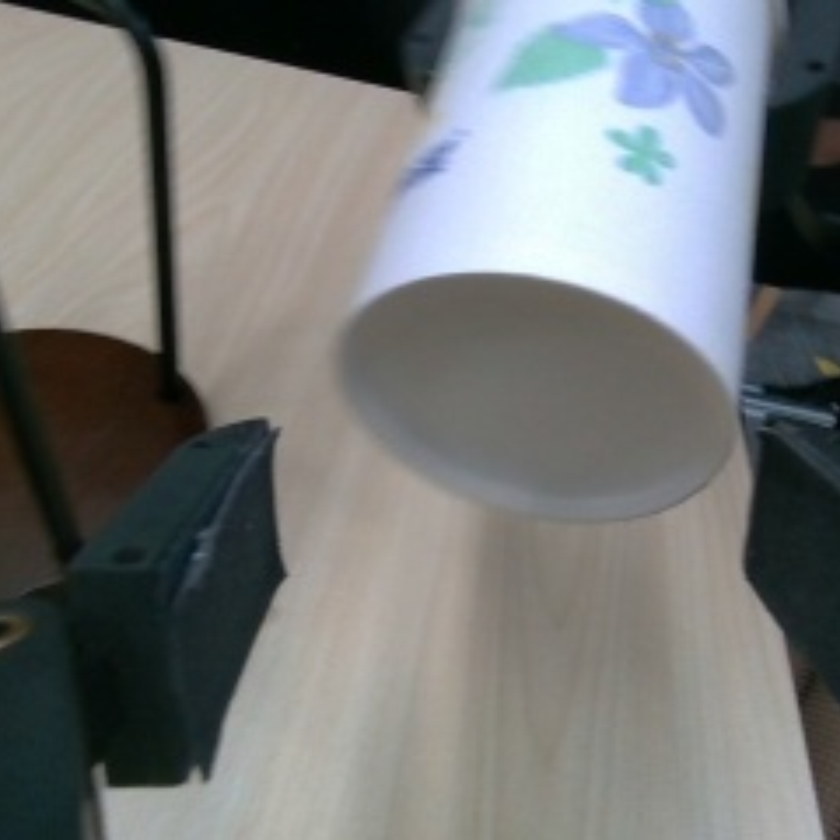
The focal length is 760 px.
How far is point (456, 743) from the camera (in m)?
0.189
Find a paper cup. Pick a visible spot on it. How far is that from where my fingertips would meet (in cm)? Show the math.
Where the fingertips would meet: at (506, 470), depth ≈ 11.4 cm
Paper cup: at (540, 355), depth ≈ 9.6 cm
Forward = object depth - fingertip depth = 9.6 - 11.4 = -1.8 cm
Right of the fingertips ≈ 0.3 cm
Down from the fingertips ≈ -1.6 cm
Straight-line distance = sqrt(forward^2 + right^2 + down^2) = sqrt((-1.8)^2 + 0.3^2 + (-1.6)^2) = 2.4 cm
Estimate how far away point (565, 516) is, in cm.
12.1
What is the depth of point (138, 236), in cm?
32.7
